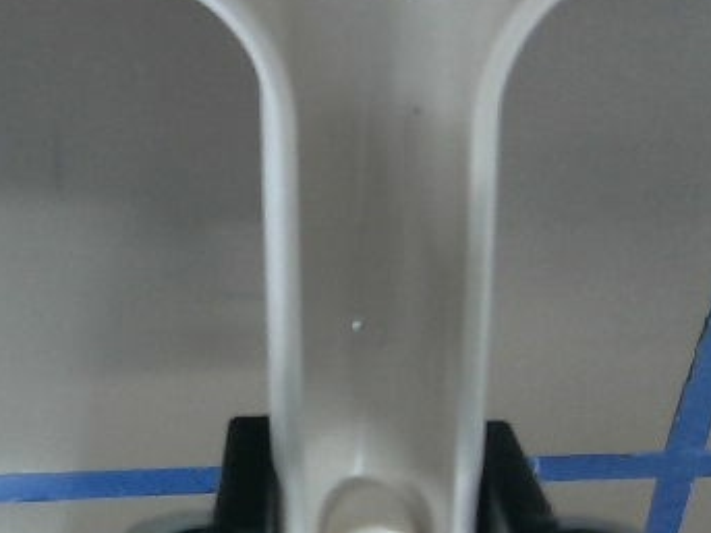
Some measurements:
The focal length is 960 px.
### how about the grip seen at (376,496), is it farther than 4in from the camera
Yes

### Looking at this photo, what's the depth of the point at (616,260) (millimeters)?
215mm

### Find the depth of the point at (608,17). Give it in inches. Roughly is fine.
7in

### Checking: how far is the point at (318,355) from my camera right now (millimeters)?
159mm

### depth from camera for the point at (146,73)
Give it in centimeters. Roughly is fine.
18cm

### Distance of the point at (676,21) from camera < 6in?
No

